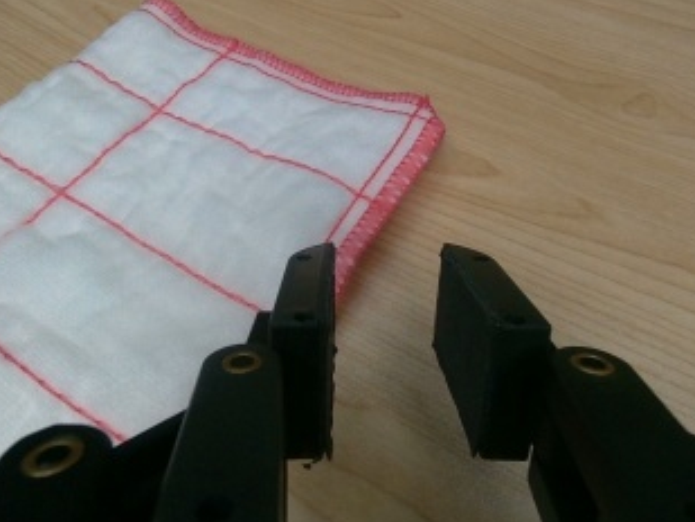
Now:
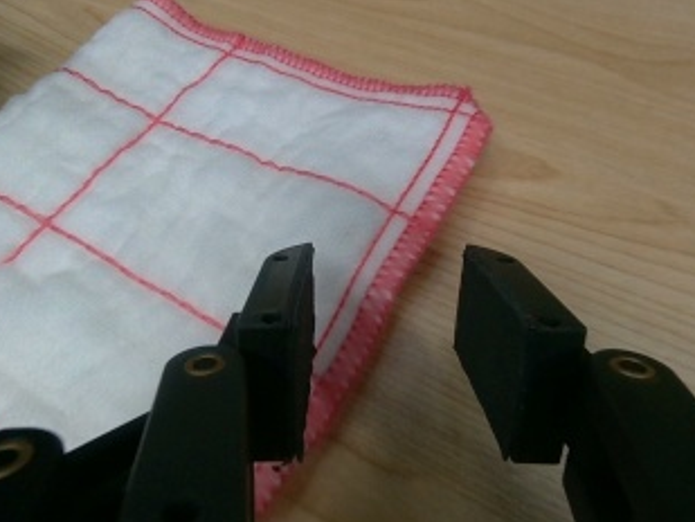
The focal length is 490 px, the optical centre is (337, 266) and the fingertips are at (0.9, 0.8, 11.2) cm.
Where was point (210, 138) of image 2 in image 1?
[205, 128]
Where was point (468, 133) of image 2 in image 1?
[424, 134]
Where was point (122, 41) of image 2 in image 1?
[130, 39]
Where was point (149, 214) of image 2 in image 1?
[151, 189]
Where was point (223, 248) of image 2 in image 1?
[214, 220]
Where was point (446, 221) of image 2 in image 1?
[401, 206]
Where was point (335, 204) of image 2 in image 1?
[310, 187]
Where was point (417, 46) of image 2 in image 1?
[388, 58]
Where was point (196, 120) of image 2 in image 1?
[194, 112]
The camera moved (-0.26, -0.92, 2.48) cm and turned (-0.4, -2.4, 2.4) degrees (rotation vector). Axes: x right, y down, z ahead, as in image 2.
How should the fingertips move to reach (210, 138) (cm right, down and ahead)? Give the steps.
Same point in image 1: (205, 128)
Lens distortion: small
Without the rotation = (205, 128) rotated by (0.4, 2.4, -2.4) degrees = (221, 131)
Disparity in x = 221 - 210 = 11 px
Pixels from centre = 221 - 337 = -116 px
Depth = (focal length · move right - pixels from centre · move ahead) / disparity = (490 · (-0.26) - (-116) · 2.48) / 11 = (-127.4 - (-287.68)) / 11 = 160.28 / 11 = 14.6 cm
Right of the camera = (x - centre x) · depth / focal length = (210 - 337) · 14.6 / 490 = -3.8 cm
Down from the camera = (y - centre y) · depth / focal length = (138 - 266) · 14.6 / 490 = -3.8 cm
Offset = (right, down, depth) - fingertips = (-3.8, -3.8, 14.6) - (0.9, 0.8, 11.2) = (-4.7, -4.6, 3.4) cm
If I closed now, would that point be between the fingertips? no
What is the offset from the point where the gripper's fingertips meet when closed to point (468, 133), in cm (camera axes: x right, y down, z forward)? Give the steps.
Same point in image 1: (424, 134)
Lens distortion: small
Without the rotation = (424, 134) rotated by (0.4, 2.4, -2.4) degrees = (440, 125)
Disparity in x = 440 - 468 = -28 px
Pixels from centre = 440 - 337 = 103 px
Depth = (focal length · move right - pixels from centre · move ahead) / disparity = (490 · (-0.26) - 103 · 2.48) / (-28) = (-127.4 - 255.44) / (-28) = -382.84 / (-28) = 13.7 cm
Right of the camera = (x - centre x) · depth / focal length = (468 - 337) · 13.7 / 490 = 3.7 cm
Down from the camera = (y - centre y) · depth / focal length = (133 - 266) · 13.7 / 490 = -3.7 cm
Offset = (right, down, depth) - fingertips = (3.7, -3.7, 13.7) - (0.9, 0.8, 11.2) = (2.8, -4.5, 2.5) cm
If I closed now, would that point be between the fingertips? no
